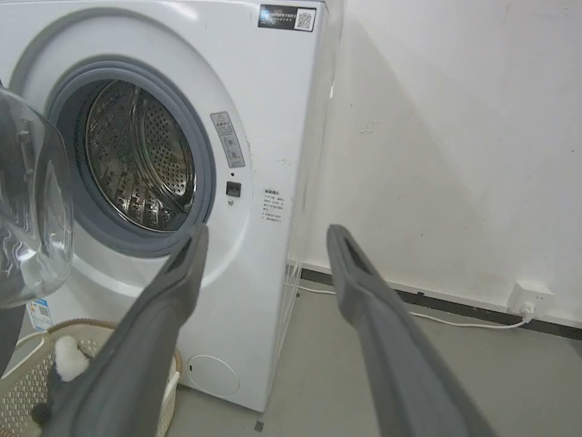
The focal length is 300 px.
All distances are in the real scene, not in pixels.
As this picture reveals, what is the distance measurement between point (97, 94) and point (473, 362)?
1112 millimetres

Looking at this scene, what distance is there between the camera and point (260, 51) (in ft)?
1.180

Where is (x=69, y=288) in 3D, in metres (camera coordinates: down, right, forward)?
(0.149, -0.468, 0.577)

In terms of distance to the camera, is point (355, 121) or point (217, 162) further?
point (355, 121)

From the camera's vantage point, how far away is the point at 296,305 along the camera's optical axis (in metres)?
0.963

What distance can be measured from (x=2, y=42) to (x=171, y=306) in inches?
25.14

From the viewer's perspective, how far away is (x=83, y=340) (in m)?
0.569

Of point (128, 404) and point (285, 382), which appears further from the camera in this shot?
point (285, 382)

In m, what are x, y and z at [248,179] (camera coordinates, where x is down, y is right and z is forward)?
(-0.057, -0.064, 0.436)

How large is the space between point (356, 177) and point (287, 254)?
543 millimetres

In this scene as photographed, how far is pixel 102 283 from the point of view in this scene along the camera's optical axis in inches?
21.92

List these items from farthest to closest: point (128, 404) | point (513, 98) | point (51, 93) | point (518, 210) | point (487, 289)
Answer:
point (487, 289) > point (518, 210) > point (513, 98) > point (51, 93) > point (128, 404)

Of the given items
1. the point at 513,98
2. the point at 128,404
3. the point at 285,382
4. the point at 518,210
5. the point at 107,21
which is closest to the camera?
the point at 128,404

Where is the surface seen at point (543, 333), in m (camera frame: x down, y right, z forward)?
(0.364, 0.796, 0.997)

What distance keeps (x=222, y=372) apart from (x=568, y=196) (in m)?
0.991

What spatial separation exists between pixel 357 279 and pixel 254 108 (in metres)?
0.343

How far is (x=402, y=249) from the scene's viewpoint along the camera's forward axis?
987 millimetres

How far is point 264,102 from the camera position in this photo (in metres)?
0.379

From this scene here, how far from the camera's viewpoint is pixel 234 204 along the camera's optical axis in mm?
456

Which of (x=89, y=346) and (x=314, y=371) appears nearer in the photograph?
(x=89, y=346)

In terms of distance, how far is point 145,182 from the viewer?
747 mm

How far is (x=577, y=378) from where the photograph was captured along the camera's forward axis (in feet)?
2.746

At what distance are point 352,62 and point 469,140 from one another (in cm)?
37.8
